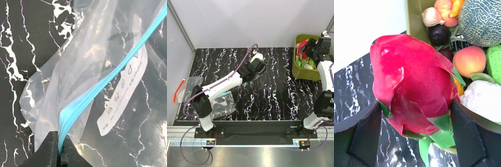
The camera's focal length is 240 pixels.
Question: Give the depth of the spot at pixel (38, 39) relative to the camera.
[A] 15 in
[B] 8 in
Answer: A

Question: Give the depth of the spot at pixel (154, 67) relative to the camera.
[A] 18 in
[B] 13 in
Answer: B

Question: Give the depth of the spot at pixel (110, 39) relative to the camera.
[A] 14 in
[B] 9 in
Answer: A

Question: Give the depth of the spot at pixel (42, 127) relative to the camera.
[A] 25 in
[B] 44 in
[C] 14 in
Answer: C

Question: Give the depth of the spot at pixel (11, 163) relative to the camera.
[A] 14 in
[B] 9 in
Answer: A

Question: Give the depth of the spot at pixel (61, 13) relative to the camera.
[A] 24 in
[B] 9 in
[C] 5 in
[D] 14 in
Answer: D

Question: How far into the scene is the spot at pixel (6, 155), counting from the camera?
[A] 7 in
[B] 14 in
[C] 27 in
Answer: B

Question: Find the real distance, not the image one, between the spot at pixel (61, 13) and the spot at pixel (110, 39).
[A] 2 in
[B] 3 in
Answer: B

